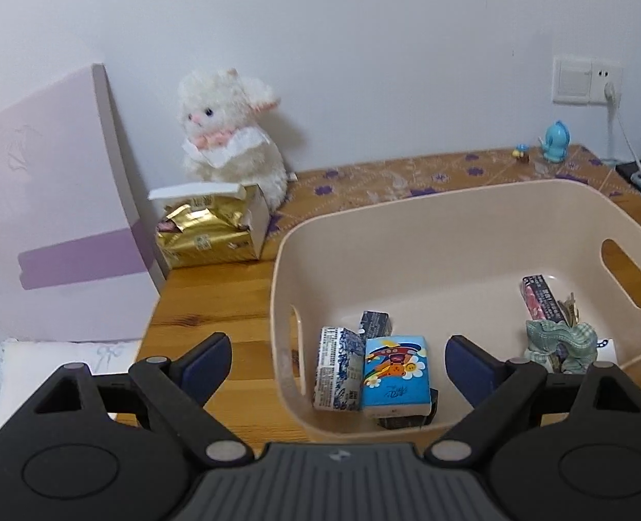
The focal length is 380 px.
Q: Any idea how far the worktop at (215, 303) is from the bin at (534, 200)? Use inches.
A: 14.3 in
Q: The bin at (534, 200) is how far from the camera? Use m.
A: 0.320 m
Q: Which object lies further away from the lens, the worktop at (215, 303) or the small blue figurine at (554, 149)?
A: the small blue figurine
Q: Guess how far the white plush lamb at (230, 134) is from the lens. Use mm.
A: 512 mm
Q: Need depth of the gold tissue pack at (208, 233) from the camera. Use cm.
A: 47.3 cm
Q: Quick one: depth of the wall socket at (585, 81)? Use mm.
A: 528 mm
